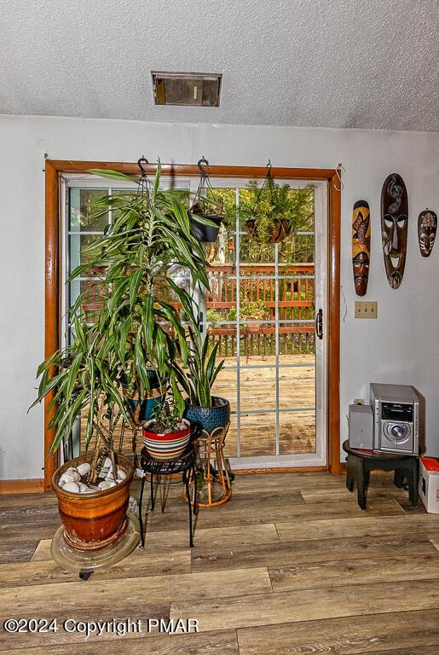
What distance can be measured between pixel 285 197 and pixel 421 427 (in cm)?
182

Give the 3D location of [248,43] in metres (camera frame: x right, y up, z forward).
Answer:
(0.13, 1.27, 1.69)

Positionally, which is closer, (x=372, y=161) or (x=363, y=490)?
(x=363, y=490)

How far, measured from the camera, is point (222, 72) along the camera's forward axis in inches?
74.9

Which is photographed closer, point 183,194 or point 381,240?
point 183,194

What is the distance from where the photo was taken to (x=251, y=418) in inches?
128

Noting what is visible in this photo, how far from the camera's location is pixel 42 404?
2416 millimetres

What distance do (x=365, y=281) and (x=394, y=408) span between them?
0.86 m

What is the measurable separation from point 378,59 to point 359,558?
235cm

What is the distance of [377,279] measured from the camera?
2.59 m

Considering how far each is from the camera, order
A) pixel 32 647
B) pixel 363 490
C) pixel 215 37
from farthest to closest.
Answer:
pixel 363 490, pixel 215 37, pixel 32 647

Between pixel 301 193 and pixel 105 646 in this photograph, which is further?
pixel 301 193

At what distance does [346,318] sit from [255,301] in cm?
65

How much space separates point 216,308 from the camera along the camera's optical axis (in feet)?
8.88

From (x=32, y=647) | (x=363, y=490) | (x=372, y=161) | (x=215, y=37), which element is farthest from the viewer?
(x=372, y=161)

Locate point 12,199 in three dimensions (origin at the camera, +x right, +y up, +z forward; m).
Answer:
(-1.30, 0.80, 2.37)

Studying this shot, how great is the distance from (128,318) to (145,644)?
124 cm

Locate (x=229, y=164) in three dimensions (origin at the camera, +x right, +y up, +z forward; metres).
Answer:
(0.07, 1.07, 2.49)

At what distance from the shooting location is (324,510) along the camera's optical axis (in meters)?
2.17

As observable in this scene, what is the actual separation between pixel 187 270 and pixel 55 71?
1272mm

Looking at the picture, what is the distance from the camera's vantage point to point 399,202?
2533mm

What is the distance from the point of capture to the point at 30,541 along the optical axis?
190 cm

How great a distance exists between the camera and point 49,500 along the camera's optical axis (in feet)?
7.57
